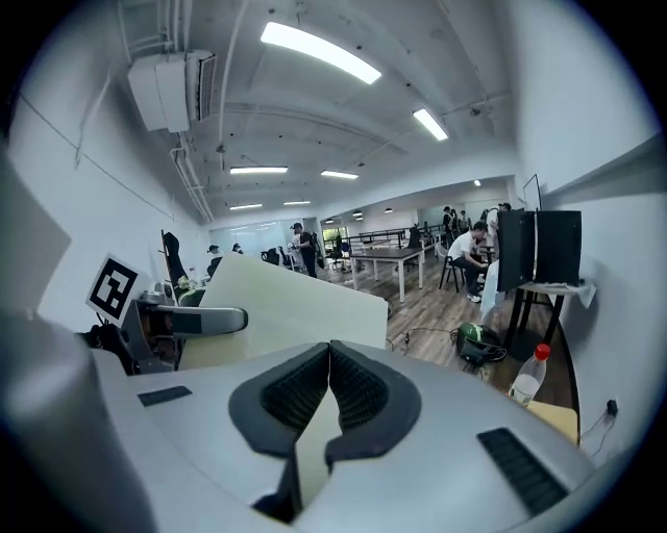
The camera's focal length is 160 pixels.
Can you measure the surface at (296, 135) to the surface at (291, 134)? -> roughly 13.3 centimeters
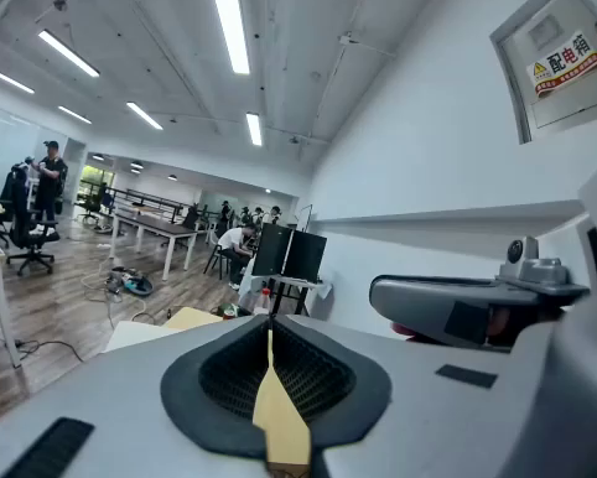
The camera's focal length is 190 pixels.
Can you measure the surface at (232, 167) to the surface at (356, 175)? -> roughly 388.2 centimeters
